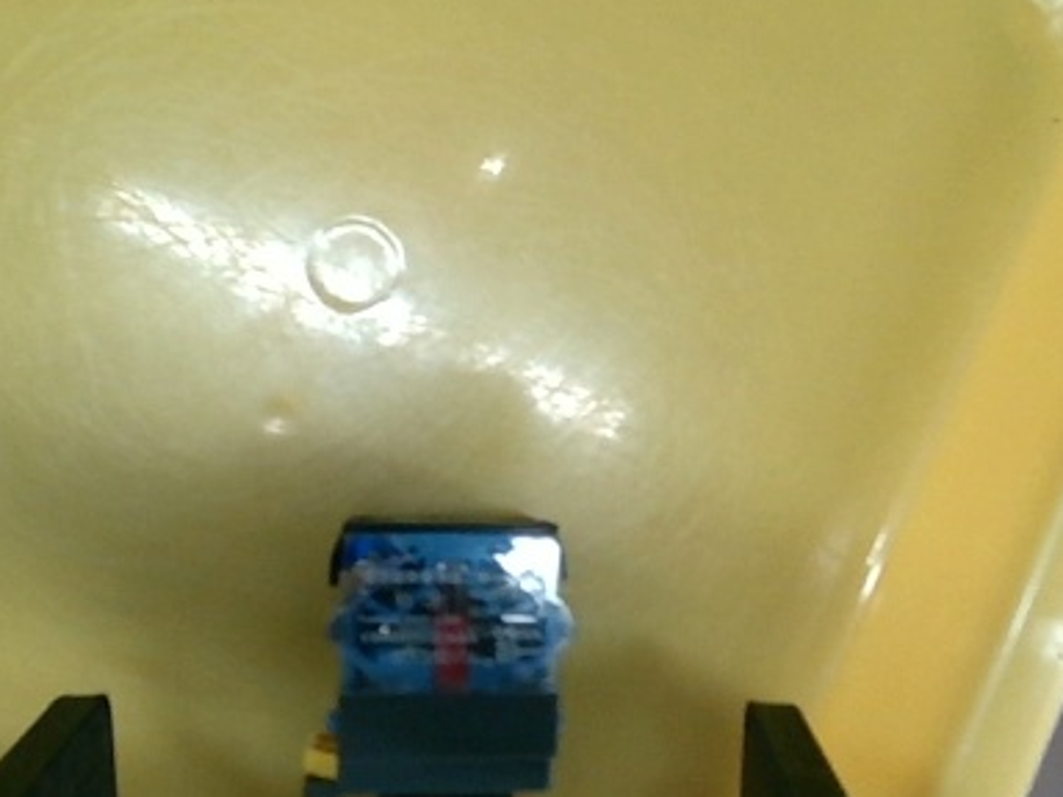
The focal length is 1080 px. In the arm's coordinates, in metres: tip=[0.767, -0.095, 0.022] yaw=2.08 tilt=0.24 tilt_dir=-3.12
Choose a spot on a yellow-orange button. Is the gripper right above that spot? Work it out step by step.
Yellow-orange button: at (447, 679)
Going straight down, the gripper lands at: (437, 729)
Gap right in the picture ≈ 0.001 m
Gap up in the picture ≈ 0.008 m
Picture right, in the arm's axes = (cos(yaw), sin(yaw)) = (cos(2.08), sin(2.08)) = (-0.487, 0.873)
Picture up, in the arm's axes = (-sin(yaw), cos(yaw)) = (-0.873, -0.487)
Move = gap right * picture right + gap up * picture up = 0.001 * (-0.487, 0.873) + 0.008 * (-0.873, -0.487) = (-0.007, -0.003) m
Target = tip + move = (0.767, -0.095) + (-0.007, -0.003) = (0.760, -0.098) m
Length of the move = sqrt((-0.007)^2 + (-0.003)^2) = 0.008 m
Lined up (within 0.02 m)? 0.008 < 0.02, so yes
